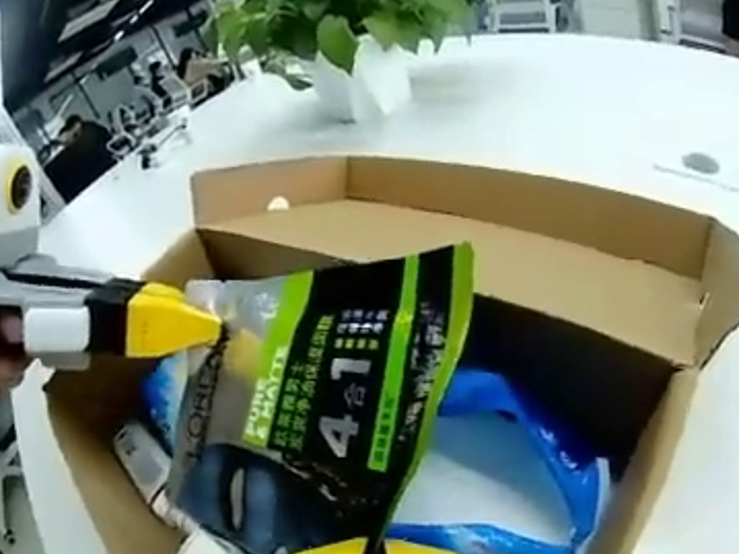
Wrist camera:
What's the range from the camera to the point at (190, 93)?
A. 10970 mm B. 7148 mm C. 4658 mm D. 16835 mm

C

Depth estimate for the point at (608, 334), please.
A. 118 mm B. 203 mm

A

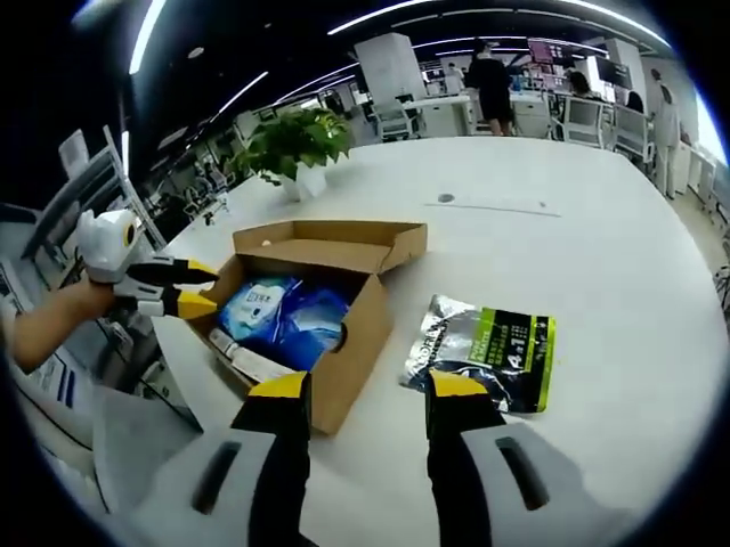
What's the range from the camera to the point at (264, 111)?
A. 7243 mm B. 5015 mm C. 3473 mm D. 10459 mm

B

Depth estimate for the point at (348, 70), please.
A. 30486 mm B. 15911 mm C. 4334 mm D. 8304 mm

C

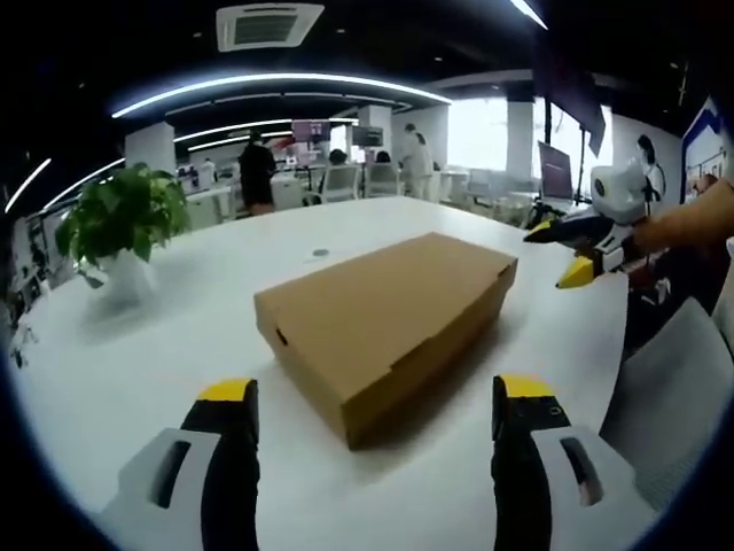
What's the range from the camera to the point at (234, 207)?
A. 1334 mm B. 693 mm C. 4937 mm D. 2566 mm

D

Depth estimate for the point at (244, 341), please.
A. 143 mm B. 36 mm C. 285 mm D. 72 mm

C

